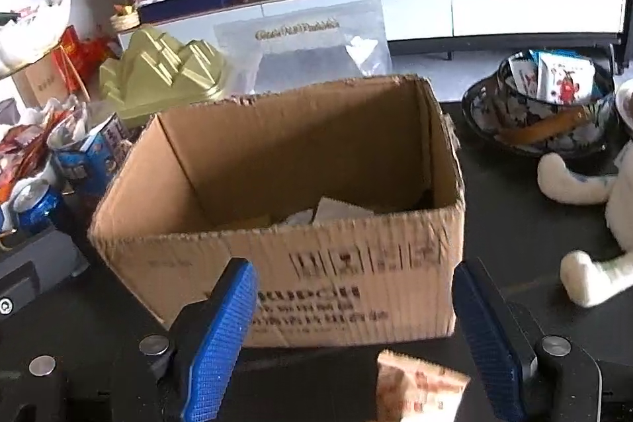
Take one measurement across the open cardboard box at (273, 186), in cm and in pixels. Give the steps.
True span ~ 20.1 cm
Opposite edges: (264, 94), (289, 347)
Span in pixels = sqrt((289 - 264)**2 + (347 - 94)**2) = 254 px
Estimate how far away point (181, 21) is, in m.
1.33
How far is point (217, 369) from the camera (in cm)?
8.2
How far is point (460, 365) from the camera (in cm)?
26.8
